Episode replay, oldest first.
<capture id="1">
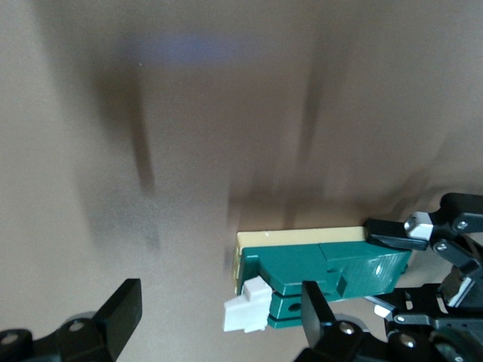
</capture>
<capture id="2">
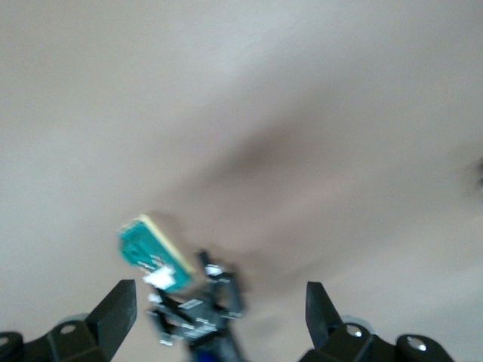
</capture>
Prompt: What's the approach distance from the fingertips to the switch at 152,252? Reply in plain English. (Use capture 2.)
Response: That'd be 9.1 inches.

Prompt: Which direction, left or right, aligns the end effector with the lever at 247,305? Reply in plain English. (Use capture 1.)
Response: It's right for the lever at 247,305.

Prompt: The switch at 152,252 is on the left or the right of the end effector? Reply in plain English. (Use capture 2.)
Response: Hmm, left.

